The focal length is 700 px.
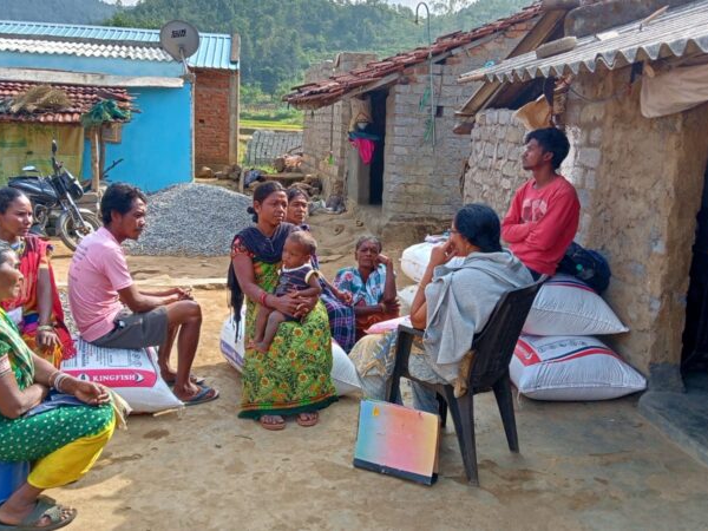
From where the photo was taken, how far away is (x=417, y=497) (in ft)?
10.7

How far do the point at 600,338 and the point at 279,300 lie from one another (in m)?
2.27

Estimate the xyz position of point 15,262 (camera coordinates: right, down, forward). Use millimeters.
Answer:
(-1392, -12, 2878)

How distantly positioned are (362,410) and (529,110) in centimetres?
336

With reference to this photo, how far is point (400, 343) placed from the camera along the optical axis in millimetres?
3683

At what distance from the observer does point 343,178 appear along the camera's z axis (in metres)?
13.7

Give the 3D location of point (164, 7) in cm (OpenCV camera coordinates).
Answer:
(-1301, -1771, 4789)

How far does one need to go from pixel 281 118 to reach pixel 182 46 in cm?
2345

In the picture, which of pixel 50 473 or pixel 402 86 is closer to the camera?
pixel 50 473

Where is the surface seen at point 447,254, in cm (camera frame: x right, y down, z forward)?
(50, -6, 370)

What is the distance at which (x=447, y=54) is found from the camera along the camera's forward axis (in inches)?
386

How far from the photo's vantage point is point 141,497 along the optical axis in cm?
322

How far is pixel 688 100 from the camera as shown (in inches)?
146

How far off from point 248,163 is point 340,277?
16.7 meters

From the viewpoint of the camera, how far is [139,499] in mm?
3200

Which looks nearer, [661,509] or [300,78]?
[661,509]

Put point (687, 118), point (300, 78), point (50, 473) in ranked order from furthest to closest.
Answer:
1. point (300, 78)
2. point (687, 118)
3. point (50, 473)

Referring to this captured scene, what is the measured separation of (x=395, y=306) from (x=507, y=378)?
1.67m

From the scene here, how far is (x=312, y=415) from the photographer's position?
4100 millimetres

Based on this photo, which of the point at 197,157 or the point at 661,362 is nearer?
the point at 661,362

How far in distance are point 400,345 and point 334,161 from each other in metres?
10.7

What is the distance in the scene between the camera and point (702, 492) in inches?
130

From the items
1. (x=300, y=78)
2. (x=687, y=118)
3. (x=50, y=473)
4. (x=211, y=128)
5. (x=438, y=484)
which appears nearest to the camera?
(x=50, y=473)
